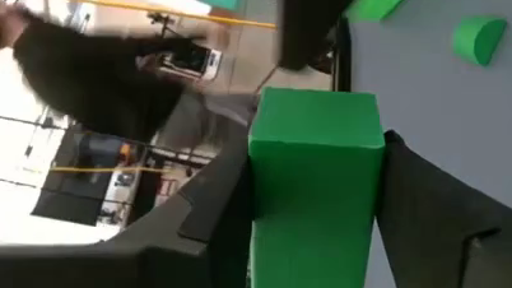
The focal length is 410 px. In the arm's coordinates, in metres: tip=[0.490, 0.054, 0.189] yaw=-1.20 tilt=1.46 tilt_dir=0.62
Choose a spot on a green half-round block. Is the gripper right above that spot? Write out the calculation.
Green half-round block: pixel (479, 29)
Going straight down, the gripper lands: right of the image
Gap right in the image: about -0.005 m
Gap up in the image: about 0.197 m
Image right, in the arm's axes = (cos(yaw), sin(yaw)) = (cos(-1.20), sin(-1.20)) = (0.362, -0.932)
Image up, in the arm's axes = (-sin(yaw), cos(yaw)) = (0.932, 0.362)
Move = gap right * image right + gap up * image up = -0.005 * (0.362, -0.932) + 0.197 * (0.932, 0.362) = (0.182, 0.076) m
Goal = tip + move = (0.490, 0.054) + (0.182, 0.076) = (0.672, 0.130) m
Distance to move = sqrt(0.182^2 + 0.076^2) = 0.197 m
Lined up (within 0.02 m)? 0.197 >= 0.02, so no
